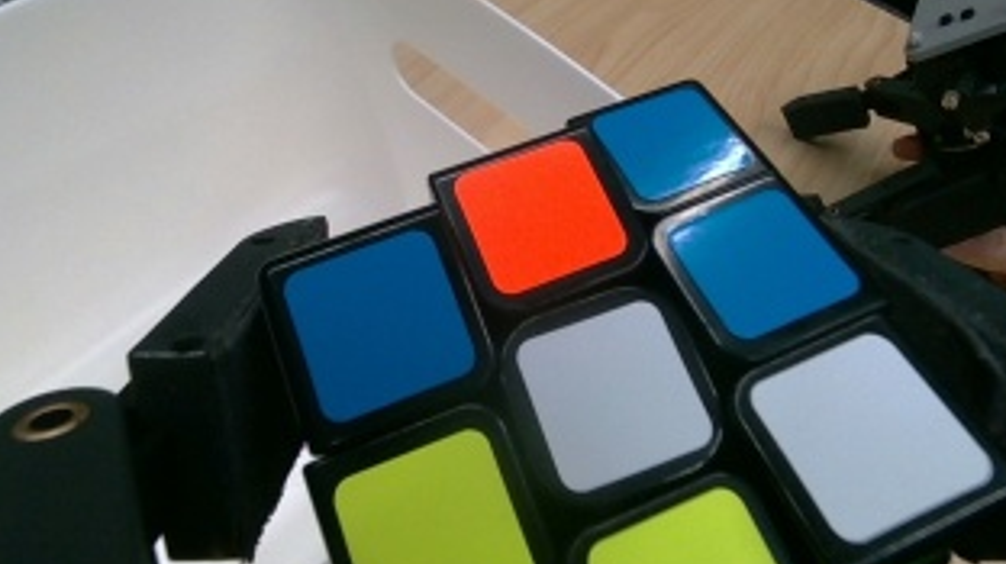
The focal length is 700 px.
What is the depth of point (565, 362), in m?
0.071
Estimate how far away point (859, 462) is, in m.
0.063
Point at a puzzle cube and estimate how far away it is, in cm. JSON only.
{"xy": [623, 385], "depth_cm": 7.0}
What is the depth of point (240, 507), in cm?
7.1
